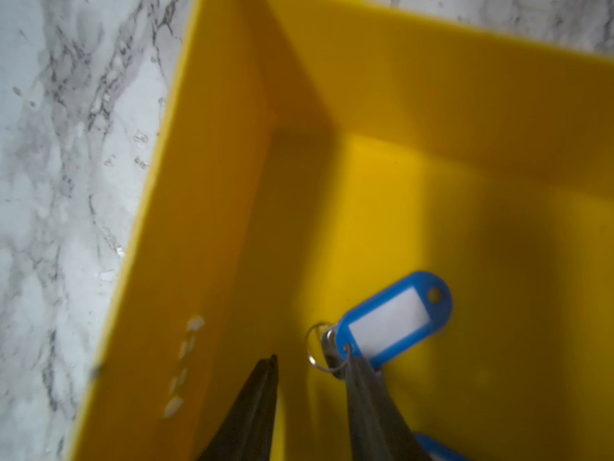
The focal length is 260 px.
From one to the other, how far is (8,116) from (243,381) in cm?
15.2

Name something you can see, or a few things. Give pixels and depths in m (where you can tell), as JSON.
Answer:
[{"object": "blue-tagged keys", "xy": [393, 319], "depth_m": 0.103}, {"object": "drawer", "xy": [214, 199]}]

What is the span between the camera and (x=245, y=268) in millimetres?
108

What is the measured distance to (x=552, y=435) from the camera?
0.343 ft

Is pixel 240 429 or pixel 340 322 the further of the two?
pixel 340 322

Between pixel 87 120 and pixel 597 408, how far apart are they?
0.245 metres

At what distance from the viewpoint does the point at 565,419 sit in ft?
0.344

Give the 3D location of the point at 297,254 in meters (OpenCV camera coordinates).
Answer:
(-0.004, 0.010, 0.109)

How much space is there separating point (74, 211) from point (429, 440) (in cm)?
17.3

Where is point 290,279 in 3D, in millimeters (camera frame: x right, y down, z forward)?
(-7, 19, 108)

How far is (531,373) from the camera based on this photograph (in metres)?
0.106

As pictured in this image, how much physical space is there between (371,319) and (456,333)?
3.6 centimetres

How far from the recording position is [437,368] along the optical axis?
105 millimetres

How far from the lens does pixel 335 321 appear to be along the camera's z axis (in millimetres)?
106

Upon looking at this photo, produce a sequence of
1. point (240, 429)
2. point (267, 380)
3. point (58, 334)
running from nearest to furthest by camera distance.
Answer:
point (240, 429), point (267, 380), point (58, 334)

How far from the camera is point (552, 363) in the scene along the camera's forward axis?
107mm

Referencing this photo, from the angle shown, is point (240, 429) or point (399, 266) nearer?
point (240, 429)

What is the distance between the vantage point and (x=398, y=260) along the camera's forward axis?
0.109 m
